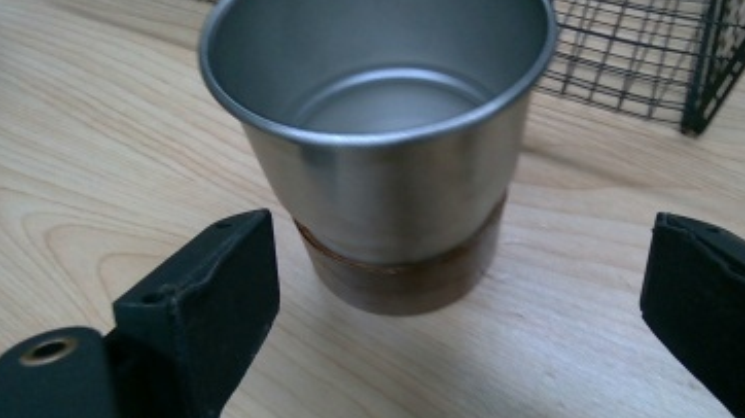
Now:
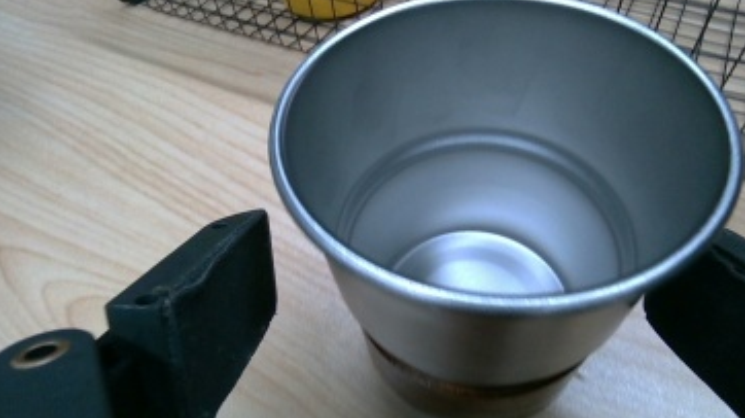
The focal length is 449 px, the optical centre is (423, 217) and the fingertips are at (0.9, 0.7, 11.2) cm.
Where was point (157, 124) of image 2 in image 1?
[126, 80]
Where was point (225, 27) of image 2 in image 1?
out of view
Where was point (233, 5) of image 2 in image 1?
out of view
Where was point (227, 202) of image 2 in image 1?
[190, 145]
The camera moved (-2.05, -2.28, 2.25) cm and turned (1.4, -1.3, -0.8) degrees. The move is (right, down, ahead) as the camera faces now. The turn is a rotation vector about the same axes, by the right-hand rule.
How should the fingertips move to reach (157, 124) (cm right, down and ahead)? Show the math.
Match in image 1: (126, 80)
Lens distortion: small
Without the rotation = (126, 80) rotated by (-1.4, 1.3, 0.8) degrees = (144, 90)
Disparity in y = 90 - 124 = -34 px
Pixels from centre = 90 - 217 = -127 px
Depth = (focal length · move down - pixels from centre · move ahead) / disparity = (449 · (-2.28) - (-127) · 2.25) / (-34) = (-1023.72 - (-285.75)) / (-34) = -737.97 / (-34) = 21.7 cm
Right of the camera = (x - centre x) · depth / focal length = (157 - 423) · 21.7 / 449 = -12.9 cm
Down from the camera = (y - centre y) · depth / focal length = (124 - 217) · 21.7 / 449 = -4.5 cm
Offset = (right, down, depth) - fingertips = (-12.9, -4.5, 21.7) - (0.9, 0.7, 11.2) = (-13.8, -5.2, 10.5) cm
Would closing now pinch that exact spot? no
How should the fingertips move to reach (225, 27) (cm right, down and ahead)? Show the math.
Match in image 1: out of view, so can't triangulate
Depth by eye ≈ 25.4 cm
Right of the camera ≈ -11.3 cm
Down from the camera ≈ -10.9 cm
Offset = (right, down, depth) - fingertips = (-11.3, -10.9, 25.4) - (0.9, 0.7, 11.2) = (-12.2, -11.6, 14.2) cm
Would closing now pinch that exact spot? no
